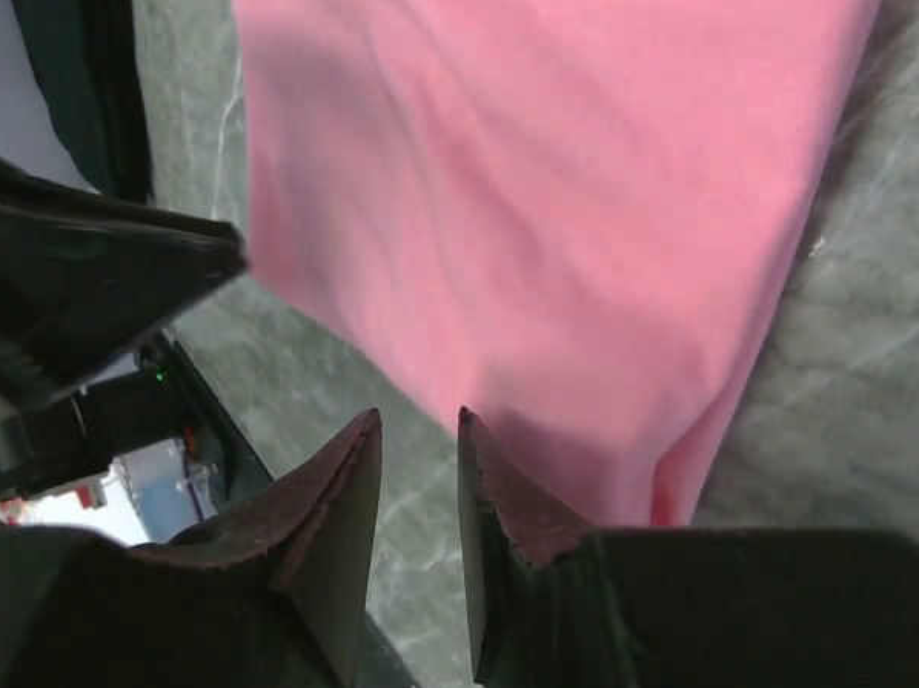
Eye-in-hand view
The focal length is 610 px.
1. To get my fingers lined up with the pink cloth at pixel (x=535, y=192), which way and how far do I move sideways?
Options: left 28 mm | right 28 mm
right 28 mm
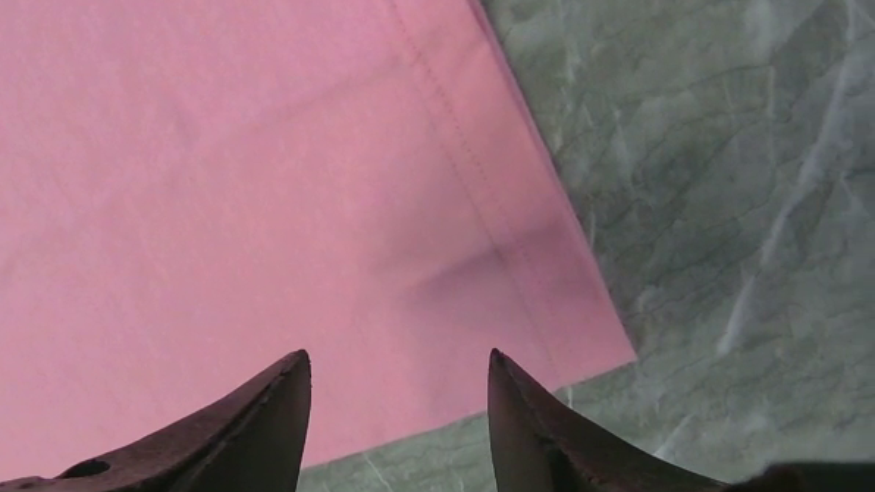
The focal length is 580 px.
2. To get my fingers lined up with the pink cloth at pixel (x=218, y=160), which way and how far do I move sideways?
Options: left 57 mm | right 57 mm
left 57 mm
